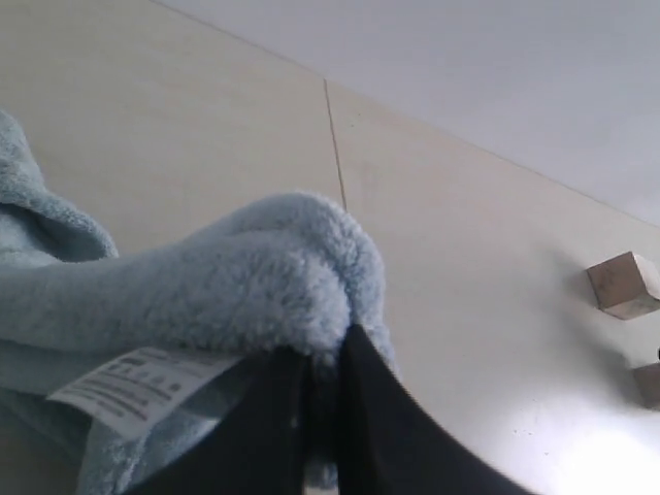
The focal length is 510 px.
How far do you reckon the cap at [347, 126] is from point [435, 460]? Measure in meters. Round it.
I'd need a view that shows the cap, and this one doesn't.
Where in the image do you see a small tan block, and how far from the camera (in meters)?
[624, 284], 0.82 m
